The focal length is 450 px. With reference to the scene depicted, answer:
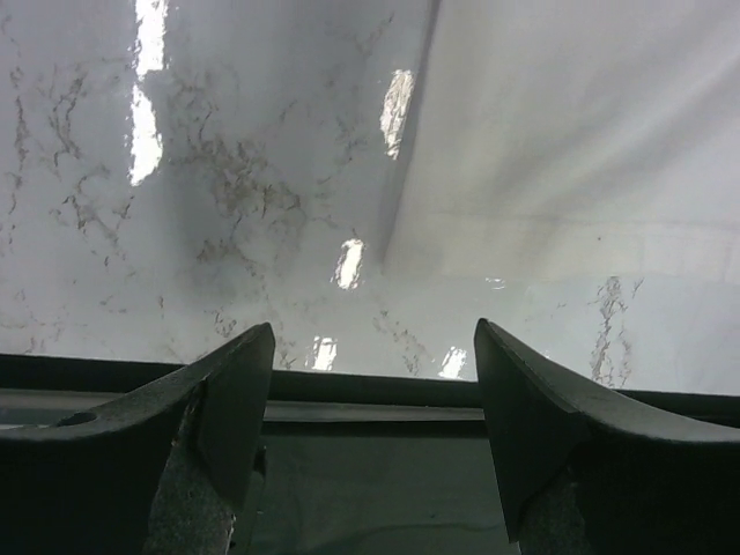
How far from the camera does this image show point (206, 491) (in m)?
0.091

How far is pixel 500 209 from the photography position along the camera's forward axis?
16.7 cm

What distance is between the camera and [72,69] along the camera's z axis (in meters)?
0.116

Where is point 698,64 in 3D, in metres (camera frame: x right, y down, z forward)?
(0.112, -0.075, 0.156)

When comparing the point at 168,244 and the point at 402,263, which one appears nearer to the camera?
the point at 168,244

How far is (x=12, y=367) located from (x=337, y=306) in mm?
114

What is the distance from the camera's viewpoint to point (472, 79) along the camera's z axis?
0.141m

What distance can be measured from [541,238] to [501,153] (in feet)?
0.139

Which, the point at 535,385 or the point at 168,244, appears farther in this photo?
the point at 168,244

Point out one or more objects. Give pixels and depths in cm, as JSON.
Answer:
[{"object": "white cloth", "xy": [579, 150], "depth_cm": 16.2}]

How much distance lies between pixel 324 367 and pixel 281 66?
11.3 centimetres

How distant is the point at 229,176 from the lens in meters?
0.139

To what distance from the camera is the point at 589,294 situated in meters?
0.201

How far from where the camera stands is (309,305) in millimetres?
170

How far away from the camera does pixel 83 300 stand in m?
0.148

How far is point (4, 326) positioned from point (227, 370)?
0.098 m

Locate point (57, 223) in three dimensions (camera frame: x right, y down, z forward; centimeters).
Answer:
(-9.5, -1.7, 13.4)

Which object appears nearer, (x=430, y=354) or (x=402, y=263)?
(x=402, y=263)
